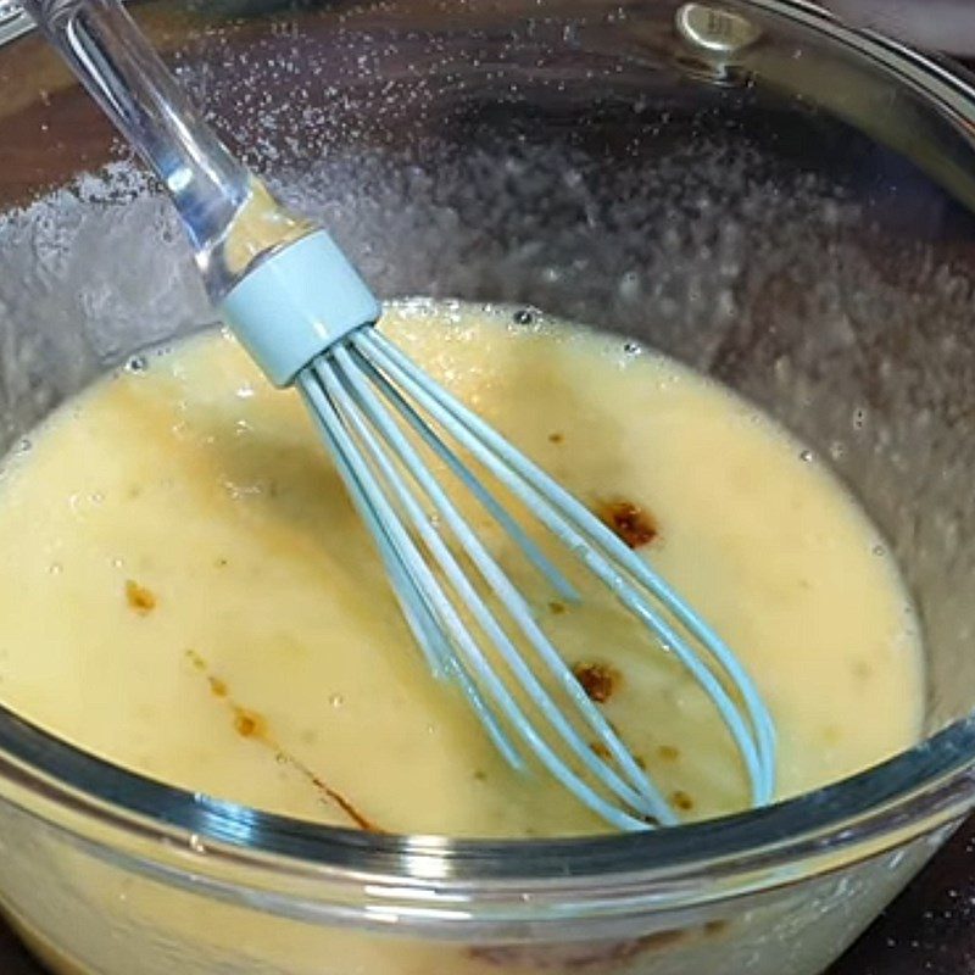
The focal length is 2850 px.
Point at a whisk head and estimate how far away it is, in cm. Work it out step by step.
Position in the image: (489, 600)
Opposite edges: (317, 358), (756, 804)
Size in the image = √((756 − 317)² + (804 − 358)²) = 626 px
Actual size ≈ 11.0 cm
Distance = focal length × actual size / size in the image = 2850 × 11.0 / 626 = 50.1 cm
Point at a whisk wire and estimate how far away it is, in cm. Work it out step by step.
Position in the image: (589, 552)
Opposite edges: (369, 329), (772, 794)
Size in the image = √((772 − 369)² + (794 − 329)²) = 615 px
Actual size ≈ 10.8 cm
Distance = focal length × actual size / size in the image = 2850 × 10.8 / 615 = 50.0 cm
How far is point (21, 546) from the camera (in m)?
0.55
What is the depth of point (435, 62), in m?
0.59
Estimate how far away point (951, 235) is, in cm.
54.8
